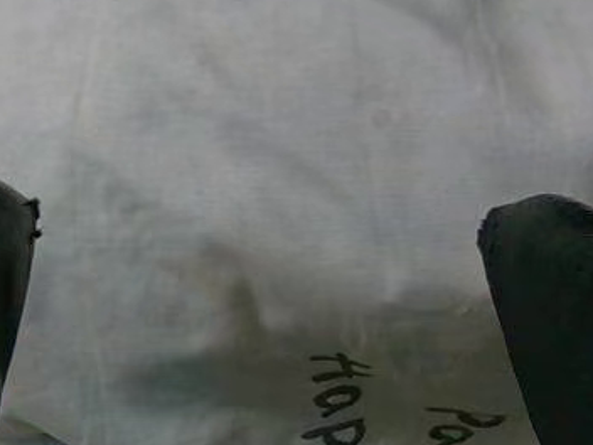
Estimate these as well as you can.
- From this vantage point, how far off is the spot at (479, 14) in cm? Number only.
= 19.2
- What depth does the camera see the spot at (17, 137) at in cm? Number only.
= 19.8
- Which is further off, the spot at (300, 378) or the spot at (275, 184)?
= spot at (300, 378)
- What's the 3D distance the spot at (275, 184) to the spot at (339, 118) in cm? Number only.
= 2.4
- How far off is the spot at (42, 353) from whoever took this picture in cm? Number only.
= 20.4
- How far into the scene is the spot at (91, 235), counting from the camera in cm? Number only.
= 19.1
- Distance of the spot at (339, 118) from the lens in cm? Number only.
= 18.4
